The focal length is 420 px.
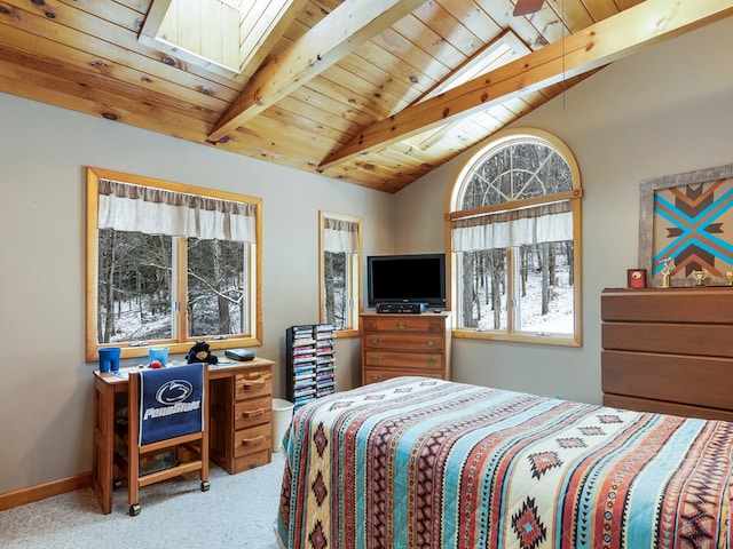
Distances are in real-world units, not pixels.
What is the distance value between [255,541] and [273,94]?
2593mm

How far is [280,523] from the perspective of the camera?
1.95 meters

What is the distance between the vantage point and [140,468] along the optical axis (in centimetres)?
278

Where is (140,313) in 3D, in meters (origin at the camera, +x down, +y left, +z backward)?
(0.30, 1.70, -3.18)

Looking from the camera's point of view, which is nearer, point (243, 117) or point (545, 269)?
point (243, 117)

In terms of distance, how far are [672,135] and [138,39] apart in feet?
12.3

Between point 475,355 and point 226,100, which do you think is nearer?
point 226,100

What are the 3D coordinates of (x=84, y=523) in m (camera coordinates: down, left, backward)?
(1.38, 1.56, -2.33)

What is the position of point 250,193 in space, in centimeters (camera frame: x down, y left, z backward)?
(-71, 103, -373)

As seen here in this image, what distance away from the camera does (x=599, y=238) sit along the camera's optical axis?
354 cm

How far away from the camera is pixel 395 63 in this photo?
321cm

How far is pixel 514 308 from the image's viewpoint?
4105mm

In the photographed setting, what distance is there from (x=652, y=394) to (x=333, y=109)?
3.13 m

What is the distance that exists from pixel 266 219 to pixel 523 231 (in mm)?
2396

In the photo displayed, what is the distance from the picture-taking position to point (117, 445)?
111 inches

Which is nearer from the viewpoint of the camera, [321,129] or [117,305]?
[117,305]

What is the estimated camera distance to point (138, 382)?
246 cm

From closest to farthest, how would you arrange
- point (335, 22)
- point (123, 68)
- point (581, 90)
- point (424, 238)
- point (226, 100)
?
point (335, 22) → point (123, 68) → point (226, 100) → point (581, 90) → point (424, 238)

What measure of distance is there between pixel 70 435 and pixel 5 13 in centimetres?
246

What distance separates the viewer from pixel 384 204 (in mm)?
4980

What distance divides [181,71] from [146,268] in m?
1.43

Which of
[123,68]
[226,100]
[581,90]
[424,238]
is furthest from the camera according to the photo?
[424,238]

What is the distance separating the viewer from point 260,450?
3090mm
